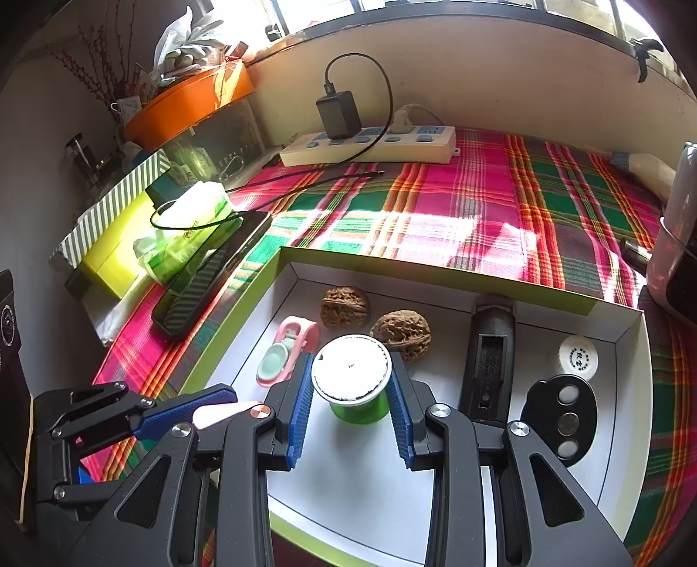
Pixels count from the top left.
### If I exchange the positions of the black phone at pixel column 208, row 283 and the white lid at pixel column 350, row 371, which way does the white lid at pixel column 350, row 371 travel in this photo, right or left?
left

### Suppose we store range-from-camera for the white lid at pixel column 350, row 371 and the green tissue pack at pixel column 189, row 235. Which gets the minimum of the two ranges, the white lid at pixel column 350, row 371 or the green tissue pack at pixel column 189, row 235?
the white lid

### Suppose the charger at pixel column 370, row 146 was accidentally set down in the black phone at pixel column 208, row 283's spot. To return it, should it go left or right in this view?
right

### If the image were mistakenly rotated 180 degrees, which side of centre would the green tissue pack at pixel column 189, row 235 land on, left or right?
right

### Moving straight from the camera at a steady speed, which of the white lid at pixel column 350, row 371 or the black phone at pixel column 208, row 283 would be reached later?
the black phone

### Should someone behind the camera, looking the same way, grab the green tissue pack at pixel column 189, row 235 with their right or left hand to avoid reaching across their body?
left

